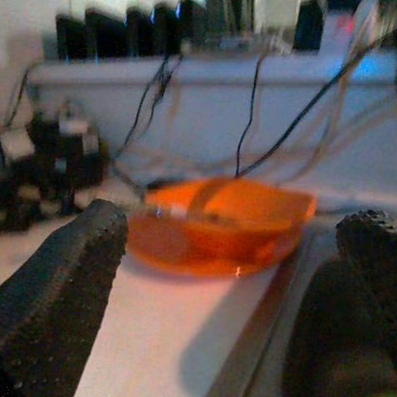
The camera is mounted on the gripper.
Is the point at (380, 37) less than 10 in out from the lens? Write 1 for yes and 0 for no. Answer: 0
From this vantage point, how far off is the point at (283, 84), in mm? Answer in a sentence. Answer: Seen from the camera, the point at (283, 84) lies at a depth of 492 mm.
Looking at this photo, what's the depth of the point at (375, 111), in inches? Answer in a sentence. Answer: The camera is separated from the point at (375, 111) by 17 in.
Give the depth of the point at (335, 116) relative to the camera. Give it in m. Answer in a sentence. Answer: Along the camera's viewing axis, the point at (335, 116) is 0.47 m out.
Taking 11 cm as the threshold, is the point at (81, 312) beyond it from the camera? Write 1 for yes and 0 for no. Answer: 0
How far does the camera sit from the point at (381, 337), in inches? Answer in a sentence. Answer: Seen from the camera, the point at (381, 337) lies at a depth of 3 in.
